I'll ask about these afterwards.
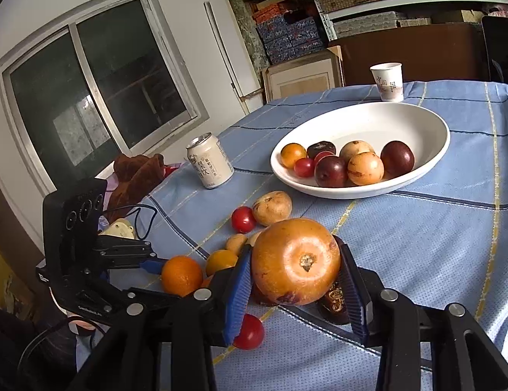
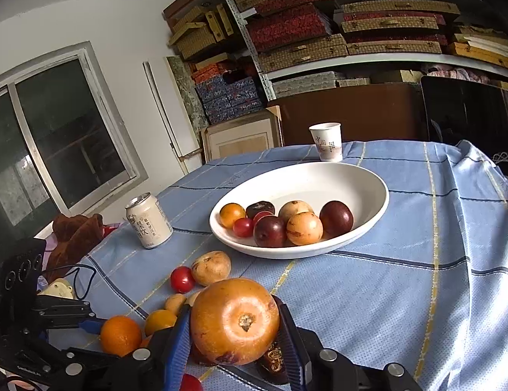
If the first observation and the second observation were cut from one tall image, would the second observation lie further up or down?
up
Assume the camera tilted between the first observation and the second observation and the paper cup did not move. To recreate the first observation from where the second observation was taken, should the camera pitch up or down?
down
